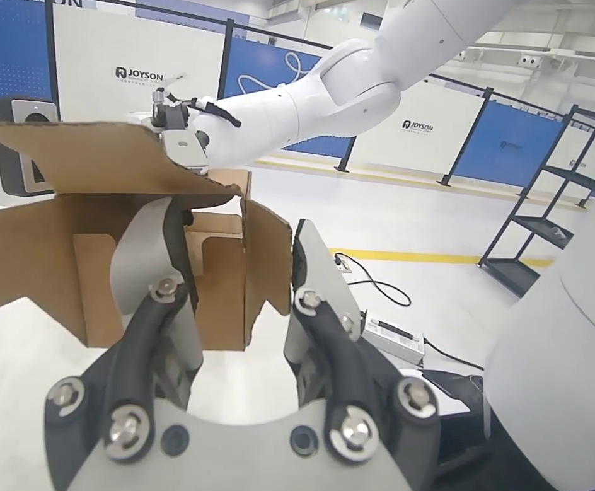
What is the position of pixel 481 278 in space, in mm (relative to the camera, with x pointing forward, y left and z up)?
(2137, -1176, -208)

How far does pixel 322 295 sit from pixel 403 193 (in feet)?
11.215

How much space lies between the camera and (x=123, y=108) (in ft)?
8.049

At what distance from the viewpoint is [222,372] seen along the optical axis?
14.01 inches

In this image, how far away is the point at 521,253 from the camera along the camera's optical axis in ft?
7.776

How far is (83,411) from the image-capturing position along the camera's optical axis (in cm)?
5.6

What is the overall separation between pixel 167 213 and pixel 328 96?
13.54 inches

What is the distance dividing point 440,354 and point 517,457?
84.6 centimetres

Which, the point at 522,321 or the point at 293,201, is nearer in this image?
the point at 522,321

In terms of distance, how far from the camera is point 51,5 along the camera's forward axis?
6.018 feet

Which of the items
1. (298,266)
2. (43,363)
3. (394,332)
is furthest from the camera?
(394,332)

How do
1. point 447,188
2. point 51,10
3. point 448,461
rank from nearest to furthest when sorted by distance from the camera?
point 448,461 → point 51,10 → point 447,188

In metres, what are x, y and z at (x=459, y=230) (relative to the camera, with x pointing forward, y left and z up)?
(2.758, -1.356, 0.131)

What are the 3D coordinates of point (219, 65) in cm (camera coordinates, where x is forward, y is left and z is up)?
(249.5, 67.2, 159.3)

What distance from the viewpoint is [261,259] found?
12.4 centimetres

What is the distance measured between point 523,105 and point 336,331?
477.7 cm

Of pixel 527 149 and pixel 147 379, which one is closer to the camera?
pixel 147 379

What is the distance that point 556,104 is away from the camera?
13.712 feet

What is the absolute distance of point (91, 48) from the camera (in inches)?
82.35

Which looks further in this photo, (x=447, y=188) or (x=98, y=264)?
(x=447, y=188)

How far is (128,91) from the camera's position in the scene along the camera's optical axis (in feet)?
7.799

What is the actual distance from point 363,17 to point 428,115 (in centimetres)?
324.9

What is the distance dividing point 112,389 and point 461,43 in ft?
1.563
